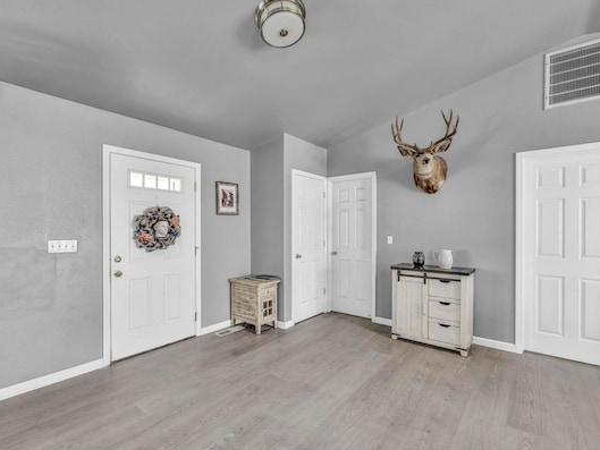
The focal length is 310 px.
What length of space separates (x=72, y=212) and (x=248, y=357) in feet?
7.05

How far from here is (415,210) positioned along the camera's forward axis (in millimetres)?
3951

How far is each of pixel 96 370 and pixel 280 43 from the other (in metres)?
3.27

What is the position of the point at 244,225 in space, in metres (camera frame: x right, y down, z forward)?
(-0.79, 0.00, 4.37)

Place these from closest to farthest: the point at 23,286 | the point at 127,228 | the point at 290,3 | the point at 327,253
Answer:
the point at 290,3
the point at 23,286
the point at 127,228
the point at 327,253

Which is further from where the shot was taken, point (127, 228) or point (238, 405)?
point (127, 228)

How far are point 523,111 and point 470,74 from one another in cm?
68

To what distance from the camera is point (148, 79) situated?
2672mm

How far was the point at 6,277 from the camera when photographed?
2410mm

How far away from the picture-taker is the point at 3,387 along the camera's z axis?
7.78 ft

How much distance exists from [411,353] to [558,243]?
1854mm

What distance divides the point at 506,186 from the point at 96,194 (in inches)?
163

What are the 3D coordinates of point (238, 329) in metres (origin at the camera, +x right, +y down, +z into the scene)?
(-0.80, 1.36, 4.01)

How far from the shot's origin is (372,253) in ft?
14.1

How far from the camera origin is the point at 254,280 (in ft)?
13.2

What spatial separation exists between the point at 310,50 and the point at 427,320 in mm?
2959

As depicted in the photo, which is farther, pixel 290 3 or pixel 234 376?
pixel 234 376

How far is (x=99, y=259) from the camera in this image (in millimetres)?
2914

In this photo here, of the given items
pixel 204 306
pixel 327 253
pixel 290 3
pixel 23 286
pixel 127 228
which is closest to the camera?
pixel 290 3

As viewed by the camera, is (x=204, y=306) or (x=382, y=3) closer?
(x=382, y=3)

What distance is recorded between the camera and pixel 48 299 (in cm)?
261

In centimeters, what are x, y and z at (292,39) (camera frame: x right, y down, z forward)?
(-6, -137, 232)

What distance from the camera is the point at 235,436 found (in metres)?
1.96
